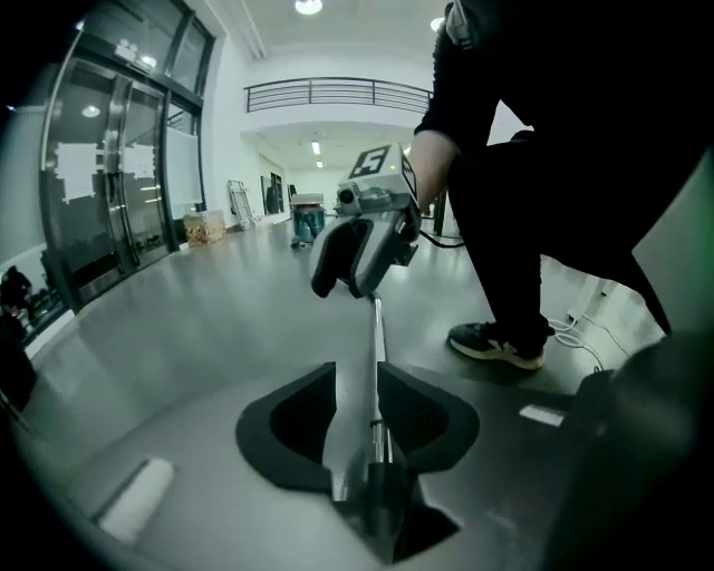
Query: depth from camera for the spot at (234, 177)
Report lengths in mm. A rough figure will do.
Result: 2672
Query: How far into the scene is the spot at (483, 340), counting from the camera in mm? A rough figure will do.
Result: 385
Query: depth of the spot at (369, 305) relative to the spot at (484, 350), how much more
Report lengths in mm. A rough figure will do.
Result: 275
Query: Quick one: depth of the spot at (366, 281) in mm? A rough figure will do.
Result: 136
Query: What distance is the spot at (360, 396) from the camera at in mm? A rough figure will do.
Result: 328
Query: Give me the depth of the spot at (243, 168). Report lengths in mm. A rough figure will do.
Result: 2940
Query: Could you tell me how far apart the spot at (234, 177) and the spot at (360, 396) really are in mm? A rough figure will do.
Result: 4167
